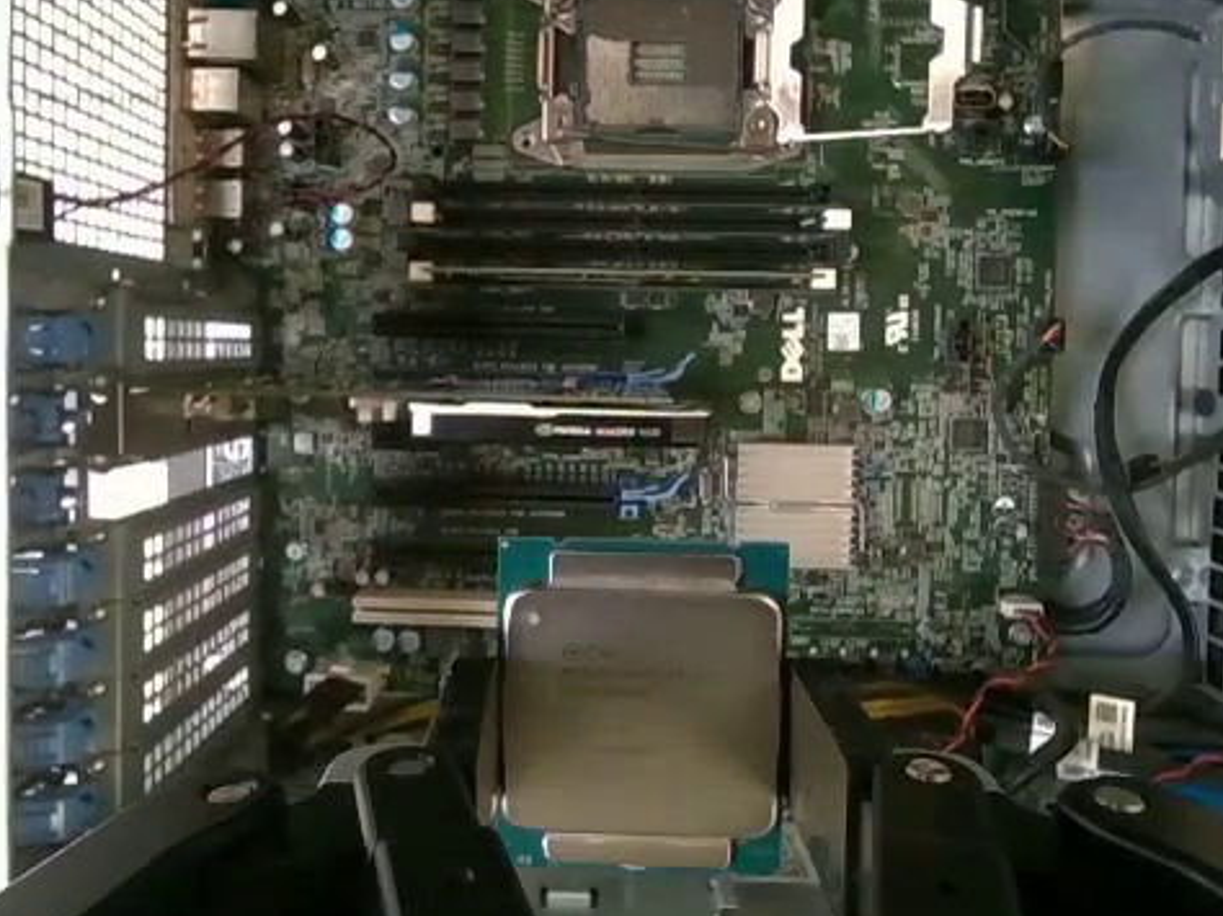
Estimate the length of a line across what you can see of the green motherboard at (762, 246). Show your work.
Actual span: about 29.1 cm
Endpoints: (246, 254), (1051, 243)
Span in pixels = sqrt((1051 - 246)^2 + (254 - 243)^2) = 805 px
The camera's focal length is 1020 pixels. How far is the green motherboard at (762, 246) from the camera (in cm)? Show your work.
Depth = focal length * actual span / span in pixels = 1020 * 29.1 / 805 = 36.9 cm
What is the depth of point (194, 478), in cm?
31.7
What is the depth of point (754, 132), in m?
0.361
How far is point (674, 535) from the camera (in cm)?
37.2
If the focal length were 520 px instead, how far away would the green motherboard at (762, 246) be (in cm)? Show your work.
Depth = focal length * actual span / span in pixels = 520 * 29.1 / 805 = 18.8 cm
